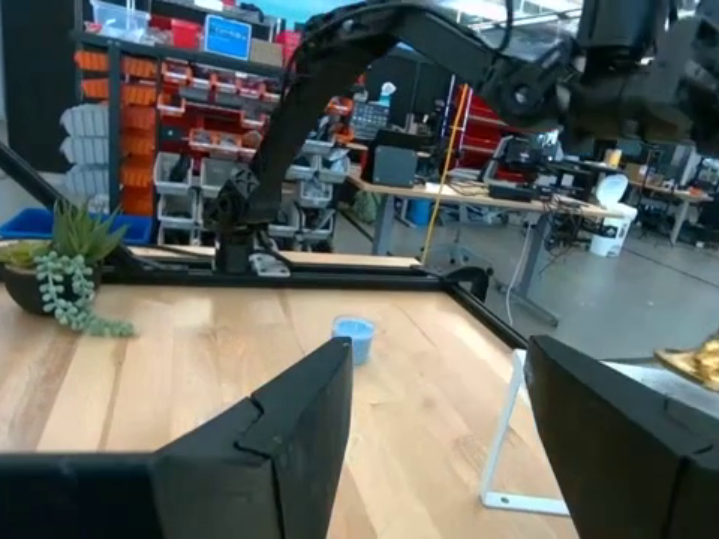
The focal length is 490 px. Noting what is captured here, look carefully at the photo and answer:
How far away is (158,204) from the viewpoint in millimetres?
2247

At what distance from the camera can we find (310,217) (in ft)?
8.272

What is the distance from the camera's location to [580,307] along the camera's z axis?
3.365 meters

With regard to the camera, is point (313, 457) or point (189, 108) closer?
point (313, 457)

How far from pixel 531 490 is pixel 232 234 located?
0.522 meters

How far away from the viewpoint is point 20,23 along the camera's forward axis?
324.7 cm

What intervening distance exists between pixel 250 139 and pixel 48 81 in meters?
1.922

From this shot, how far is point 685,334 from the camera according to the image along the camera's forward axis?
10.450ft

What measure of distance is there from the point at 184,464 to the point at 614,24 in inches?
17.71

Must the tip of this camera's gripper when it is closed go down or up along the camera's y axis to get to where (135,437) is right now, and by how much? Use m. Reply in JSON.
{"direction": "down", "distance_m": 0.123}

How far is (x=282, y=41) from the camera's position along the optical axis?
7.288 feet

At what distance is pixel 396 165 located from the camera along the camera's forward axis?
2.436 m

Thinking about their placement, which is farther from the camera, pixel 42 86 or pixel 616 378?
pixel 42 86

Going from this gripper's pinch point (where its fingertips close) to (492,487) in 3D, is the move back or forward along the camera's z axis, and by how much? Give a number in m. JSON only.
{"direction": "forward", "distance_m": 0.306}

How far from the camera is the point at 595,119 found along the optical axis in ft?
1.272

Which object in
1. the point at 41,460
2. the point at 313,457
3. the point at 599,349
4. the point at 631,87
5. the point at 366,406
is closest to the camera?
the point at 41,460

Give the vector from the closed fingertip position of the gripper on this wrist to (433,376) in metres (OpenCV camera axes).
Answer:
(0.073, 0.112, 0.476)

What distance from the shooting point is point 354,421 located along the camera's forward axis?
18.90 inches

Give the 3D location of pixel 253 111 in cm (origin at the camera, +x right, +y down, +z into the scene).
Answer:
(-49.2, -74.2, 230.3)

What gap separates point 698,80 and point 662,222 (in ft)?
20.173

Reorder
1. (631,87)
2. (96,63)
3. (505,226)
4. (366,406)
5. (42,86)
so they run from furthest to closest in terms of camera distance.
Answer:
(505,226)
(42,86)
(96,63)
(366,406)
(631,87)

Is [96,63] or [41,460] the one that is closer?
[41,460]

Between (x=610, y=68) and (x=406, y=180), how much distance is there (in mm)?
2115

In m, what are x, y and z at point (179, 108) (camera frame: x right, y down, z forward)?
(-0.831, -0.744, 2.286)

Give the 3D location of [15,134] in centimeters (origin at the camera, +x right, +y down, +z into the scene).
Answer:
(-234.4, -92.7, 343.9)

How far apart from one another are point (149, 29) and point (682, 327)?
3824 millimetres

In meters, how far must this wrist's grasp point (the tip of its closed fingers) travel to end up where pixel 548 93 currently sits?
0.370
